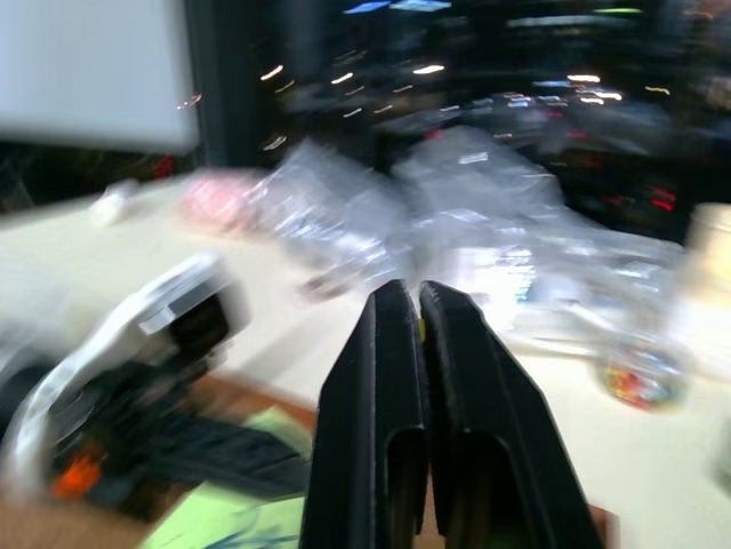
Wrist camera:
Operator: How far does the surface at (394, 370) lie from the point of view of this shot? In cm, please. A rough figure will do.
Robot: Its depth is about 7 cm.
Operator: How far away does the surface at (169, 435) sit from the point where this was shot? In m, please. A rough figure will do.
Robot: The surface at (169, 435) sits about 0.19 m away.
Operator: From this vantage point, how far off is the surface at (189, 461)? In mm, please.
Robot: Somewhere near 178 mm.
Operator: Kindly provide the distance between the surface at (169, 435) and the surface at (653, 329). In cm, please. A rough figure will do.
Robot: Approximately 37 cm.
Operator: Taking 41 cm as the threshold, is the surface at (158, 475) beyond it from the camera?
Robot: nope
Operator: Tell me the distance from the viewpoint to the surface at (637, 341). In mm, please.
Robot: Maybe 360 mm.
